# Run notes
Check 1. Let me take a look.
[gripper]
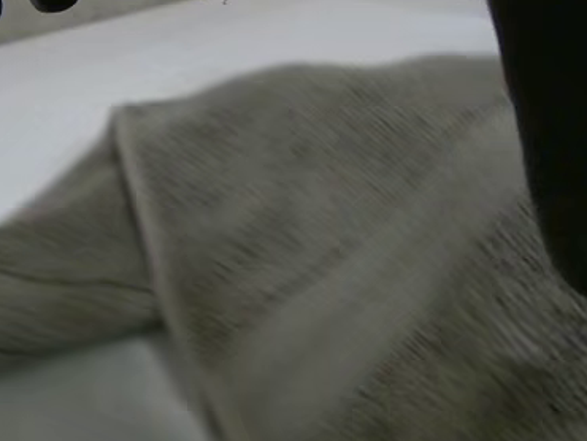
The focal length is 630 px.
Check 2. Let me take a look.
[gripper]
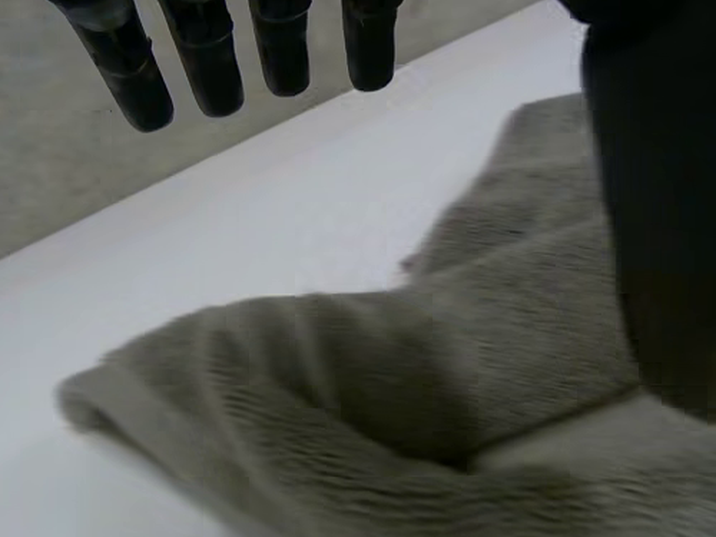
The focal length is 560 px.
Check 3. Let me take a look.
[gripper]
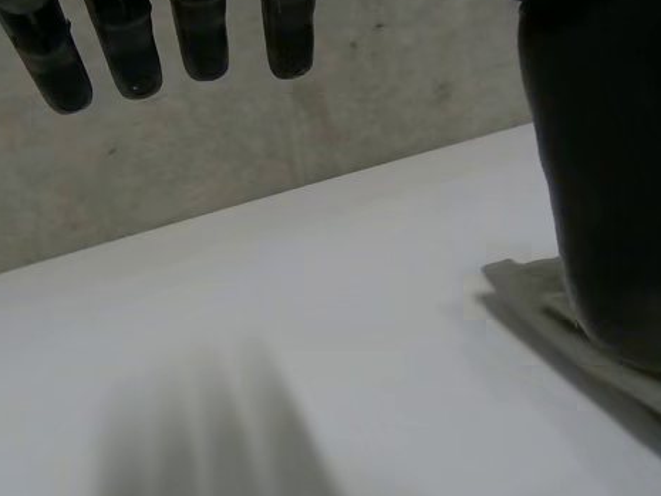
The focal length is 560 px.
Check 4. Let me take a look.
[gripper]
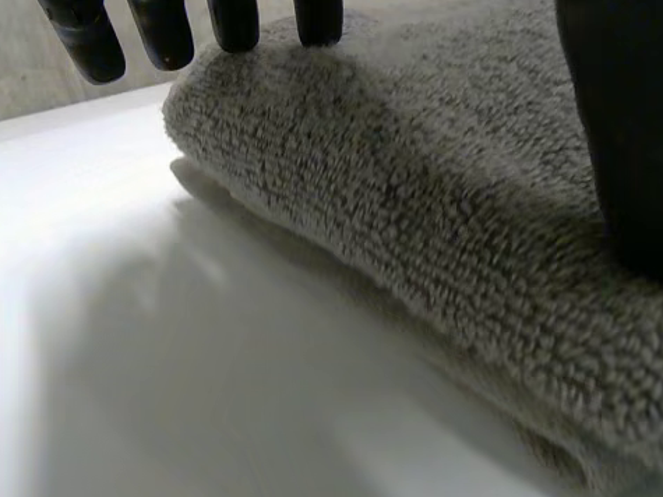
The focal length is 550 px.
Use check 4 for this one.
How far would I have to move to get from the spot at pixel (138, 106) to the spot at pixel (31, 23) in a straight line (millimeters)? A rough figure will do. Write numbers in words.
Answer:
One hundred forty-seven millimetres
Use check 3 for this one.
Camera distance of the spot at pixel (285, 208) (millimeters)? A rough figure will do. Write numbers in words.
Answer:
Six hundred forty millimetres
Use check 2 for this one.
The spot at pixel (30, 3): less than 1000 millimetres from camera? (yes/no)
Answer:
Yes
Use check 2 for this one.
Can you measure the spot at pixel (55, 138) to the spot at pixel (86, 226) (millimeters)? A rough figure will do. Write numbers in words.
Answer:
One hundred one millimetres
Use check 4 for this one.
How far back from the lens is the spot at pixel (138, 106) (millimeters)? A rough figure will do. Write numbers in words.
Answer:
Five hundred forty-four millimetres
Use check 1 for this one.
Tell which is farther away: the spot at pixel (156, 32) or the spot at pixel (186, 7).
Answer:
The spot at pixel (186, 7)
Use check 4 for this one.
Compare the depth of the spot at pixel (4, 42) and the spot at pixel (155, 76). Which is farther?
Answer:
The spot at pixel (155, 76)
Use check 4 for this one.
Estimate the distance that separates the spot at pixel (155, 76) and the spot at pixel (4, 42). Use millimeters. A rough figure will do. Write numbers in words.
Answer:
One hundred fifty-three millimetres
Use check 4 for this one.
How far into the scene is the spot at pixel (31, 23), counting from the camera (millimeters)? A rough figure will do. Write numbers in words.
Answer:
Five hundred fifty-two millimetres
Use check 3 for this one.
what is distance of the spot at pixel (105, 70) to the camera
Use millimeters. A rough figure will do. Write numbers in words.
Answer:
Five hundred ninety-five millimetres
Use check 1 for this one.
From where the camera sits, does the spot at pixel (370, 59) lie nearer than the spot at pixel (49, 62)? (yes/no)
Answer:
Yes
